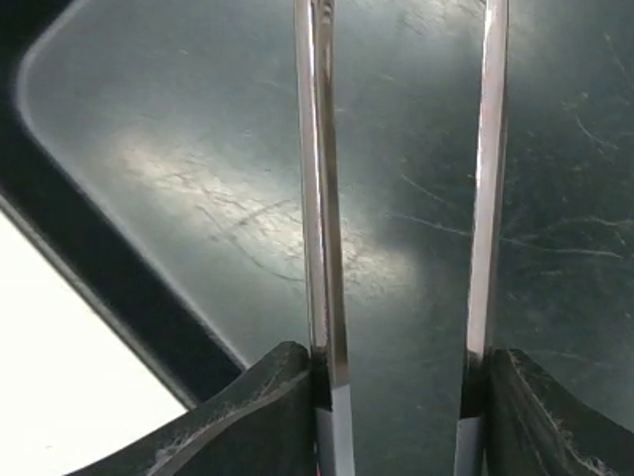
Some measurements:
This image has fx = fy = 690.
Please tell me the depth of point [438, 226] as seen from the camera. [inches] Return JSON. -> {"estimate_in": 9.6}
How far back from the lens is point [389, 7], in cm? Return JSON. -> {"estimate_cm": 23.1}
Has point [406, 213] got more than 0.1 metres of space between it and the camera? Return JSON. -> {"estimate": true}
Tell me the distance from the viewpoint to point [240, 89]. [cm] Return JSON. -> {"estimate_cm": 24.7}
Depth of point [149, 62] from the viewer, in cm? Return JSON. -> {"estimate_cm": 25.1}
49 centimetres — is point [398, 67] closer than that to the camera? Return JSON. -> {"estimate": true}
